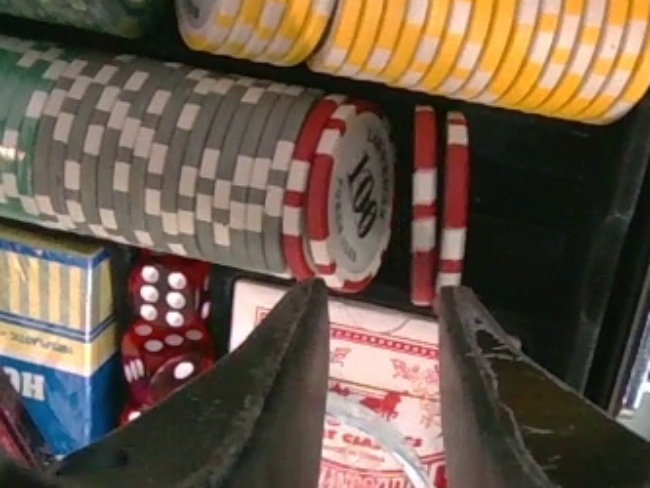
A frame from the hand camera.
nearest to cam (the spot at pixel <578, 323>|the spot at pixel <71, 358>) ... the spot at pixel <578, 323>
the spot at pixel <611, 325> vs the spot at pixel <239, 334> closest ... the spot at pixel <239, 334>
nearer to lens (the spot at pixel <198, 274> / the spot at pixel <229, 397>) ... the spot at pixel <229, 397>
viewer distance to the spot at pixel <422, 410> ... 19.4 cm
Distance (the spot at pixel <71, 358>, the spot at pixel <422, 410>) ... 8.5 cm
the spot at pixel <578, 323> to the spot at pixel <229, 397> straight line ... 8.3 cm
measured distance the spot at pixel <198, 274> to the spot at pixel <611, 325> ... 9.1 cm
